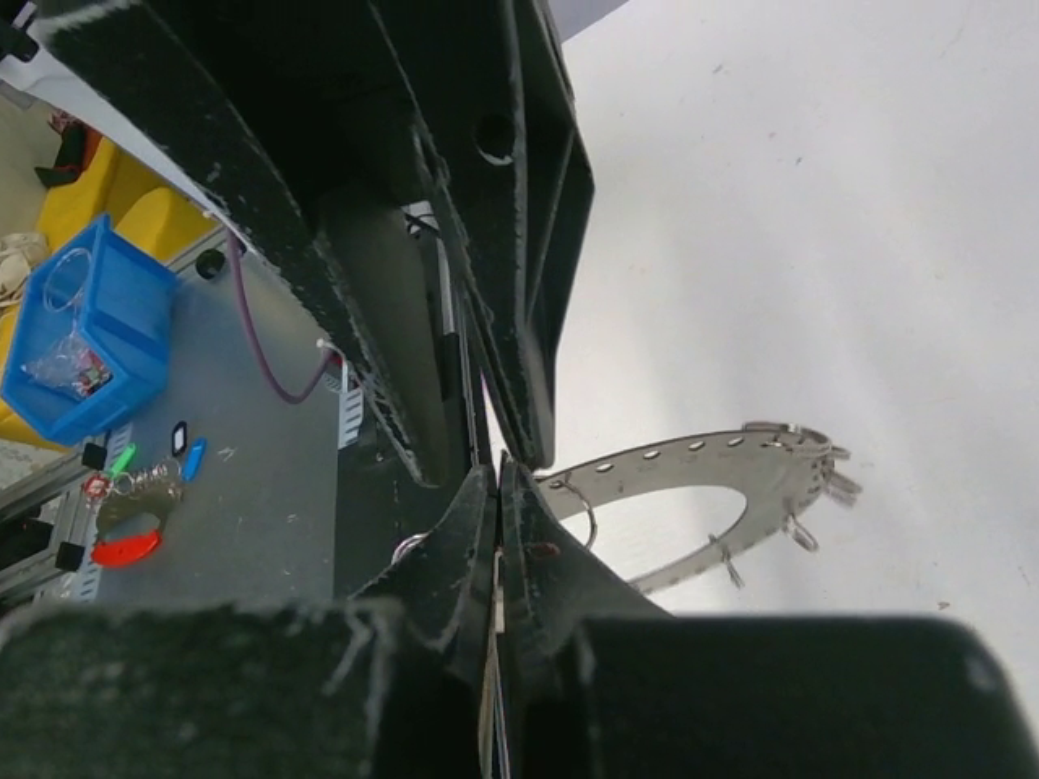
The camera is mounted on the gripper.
### Is the blue bin at pixel [107, 288]'s width bigger than 460 millimetres?
No

